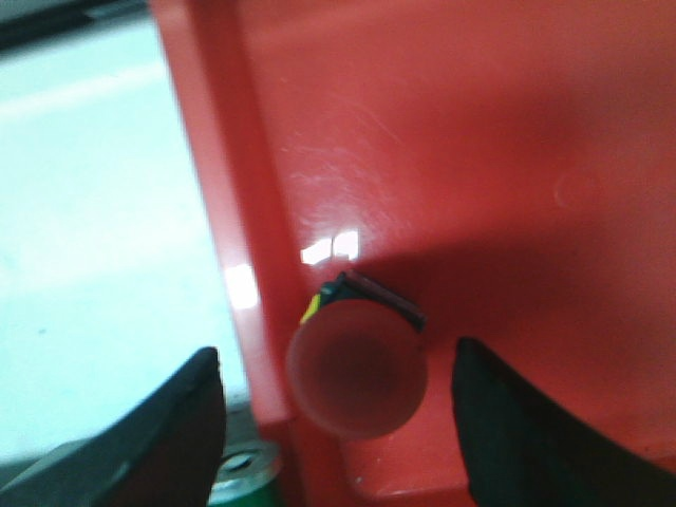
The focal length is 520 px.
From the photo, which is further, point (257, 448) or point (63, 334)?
point (63, 334)

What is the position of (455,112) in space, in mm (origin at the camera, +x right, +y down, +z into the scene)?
(48, -51, 209)

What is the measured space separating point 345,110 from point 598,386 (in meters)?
0.15

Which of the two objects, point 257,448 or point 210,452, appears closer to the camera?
point 210,452

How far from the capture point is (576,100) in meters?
0.20

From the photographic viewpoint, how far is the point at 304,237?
8.42 inches

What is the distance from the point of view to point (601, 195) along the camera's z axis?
0.20 metres

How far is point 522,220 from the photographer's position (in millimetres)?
208

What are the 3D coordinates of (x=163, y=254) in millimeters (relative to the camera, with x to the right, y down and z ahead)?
(-74, 6, 225)

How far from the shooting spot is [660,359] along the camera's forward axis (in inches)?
8.08

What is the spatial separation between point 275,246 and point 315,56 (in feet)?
0.26

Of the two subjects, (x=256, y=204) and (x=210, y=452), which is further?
(x=256, y=204)

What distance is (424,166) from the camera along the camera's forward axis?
0.21 meters

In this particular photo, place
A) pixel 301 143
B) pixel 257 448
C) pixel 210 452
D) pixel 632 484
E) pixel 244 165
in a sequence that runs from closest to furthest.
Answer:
pixel 632 484, pixel 210 452, pixel 257 448, pixel 244 165, pixel 301 143

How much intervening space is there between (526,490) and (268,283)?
0.430ft

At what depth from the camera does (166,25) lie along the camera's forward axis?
18.5cm

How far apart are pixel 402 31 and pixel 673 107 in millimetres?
107

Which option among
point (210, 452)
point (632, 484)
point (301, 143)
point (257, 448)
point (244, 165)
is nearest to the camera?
point (632, 484)

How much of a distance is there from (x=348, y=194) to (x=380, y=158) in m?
0.02

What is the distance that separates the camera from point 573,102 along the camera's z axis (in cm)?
20.4

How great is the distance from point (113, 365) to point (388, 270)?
0.419 feet

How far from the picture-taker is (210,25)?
0.625ft

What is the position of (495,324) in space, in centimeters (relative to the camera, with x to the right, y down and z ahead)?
(6.5, 3.4, 21.1)
